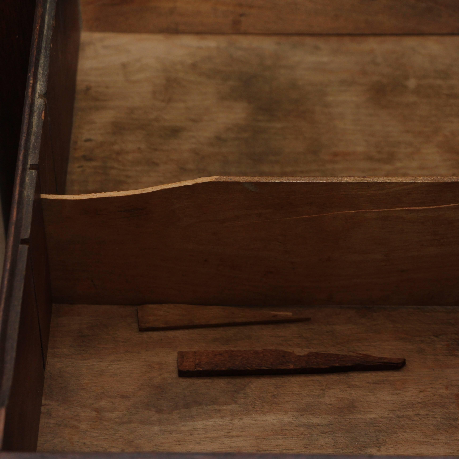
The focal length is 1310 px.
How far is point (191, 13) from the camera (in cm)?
104.1
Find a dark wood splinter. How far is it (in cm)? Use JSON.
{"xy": [274, 363], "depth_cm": 84.6}
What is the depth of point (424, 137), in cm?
97.5
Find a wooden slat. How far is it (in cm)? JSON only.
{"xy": [286, 241], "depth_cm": 86.3}
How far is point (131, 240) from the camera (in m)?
0.859
